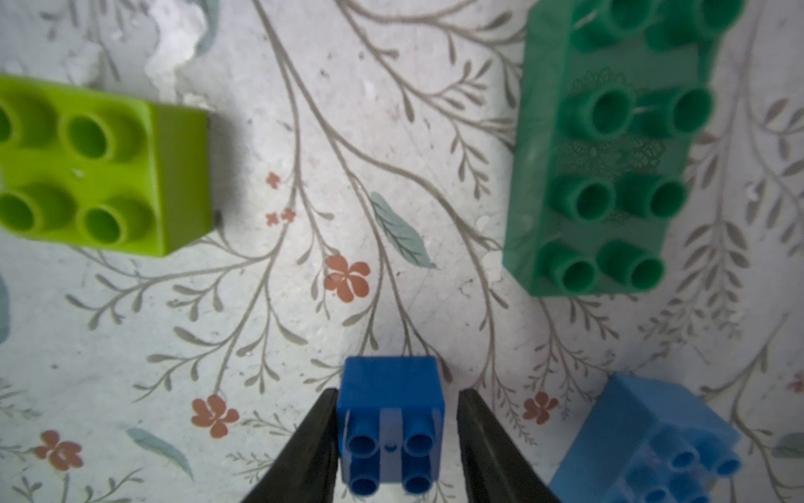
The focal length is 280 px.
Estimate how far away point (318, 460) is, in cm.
7.5
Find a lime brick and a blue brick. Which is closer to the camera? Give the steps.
Lime brick: pixel (104, 170), depth ≈ 5.8 cm
Blue brick: pixel (389, 397), depth ≈ 8.3 cm
Depths: 5.8 < 8.3
Answer: lime brick
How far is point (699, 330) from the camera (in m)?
0.101
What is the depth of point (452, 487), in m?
0.123
